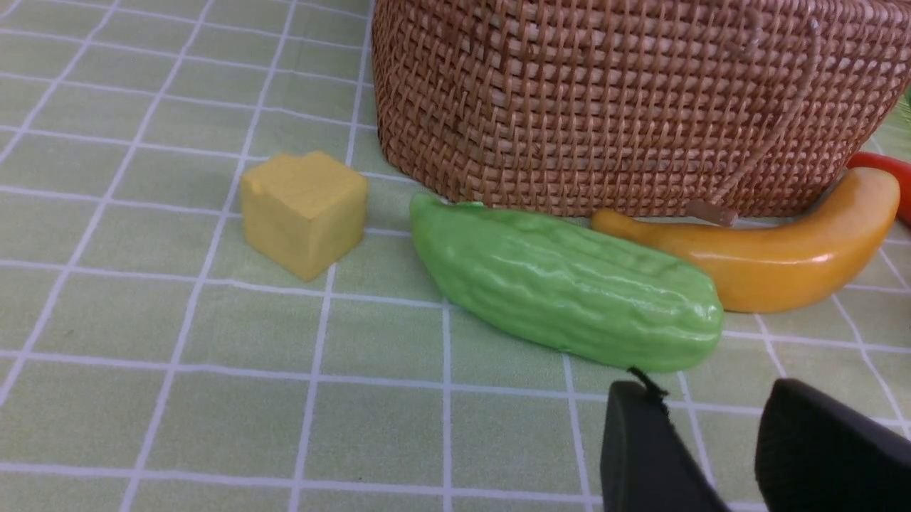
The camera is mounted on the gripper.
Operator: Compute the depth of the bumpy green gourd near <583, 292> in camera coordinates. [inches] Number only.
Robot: 9.1
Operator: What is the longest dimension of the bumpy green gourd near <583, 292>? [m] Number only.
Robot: 0.123
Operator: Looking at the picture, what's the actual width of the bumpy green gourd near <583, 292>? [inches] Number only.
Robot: 1.9
